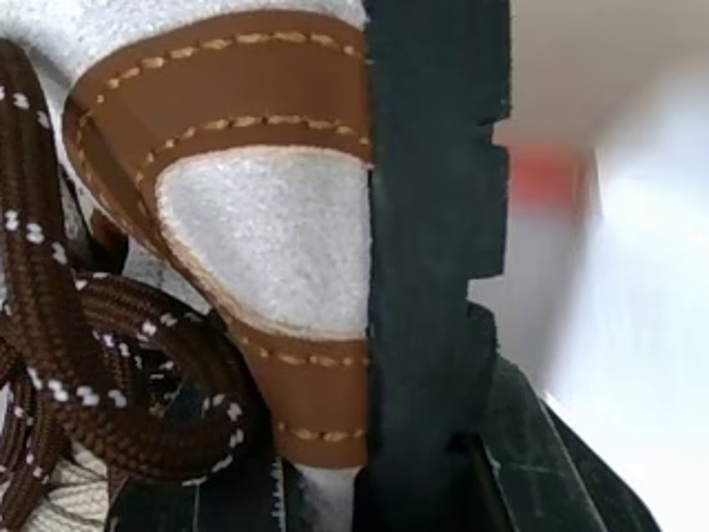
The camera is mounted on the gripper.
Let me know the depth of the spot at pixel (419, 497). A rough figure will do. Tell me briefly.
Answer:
Around 3 in.
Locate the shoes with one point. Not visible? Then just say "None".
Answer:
(220, 165)
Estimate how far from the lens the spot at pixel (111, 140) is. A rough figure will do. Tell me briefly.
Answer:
3 in.
